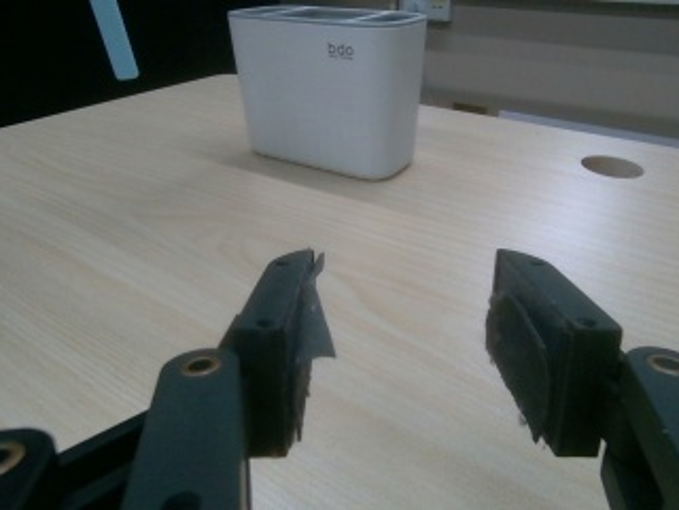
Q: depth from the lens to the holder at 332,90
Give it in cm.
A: 33.2 cm
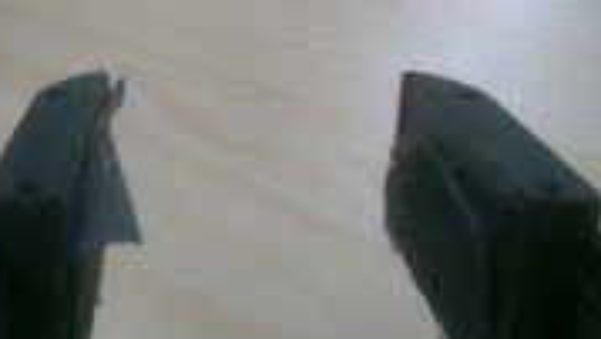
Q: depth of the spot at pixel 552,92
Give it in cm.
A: 25.4 cm
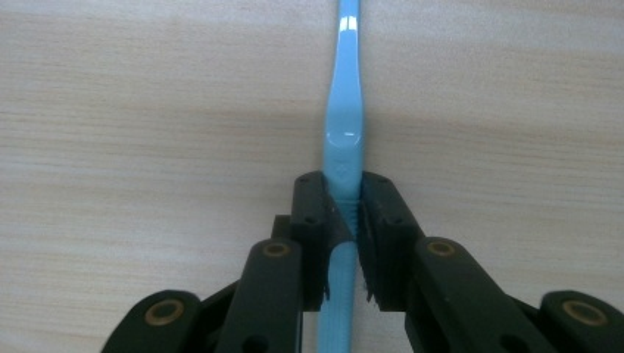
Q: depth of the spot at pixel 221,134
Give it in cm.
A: 11.3 cm
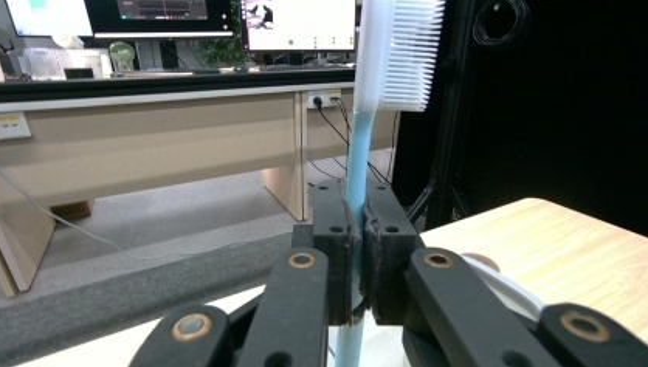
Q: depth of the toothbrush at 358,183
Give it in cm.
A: 9.4 cm
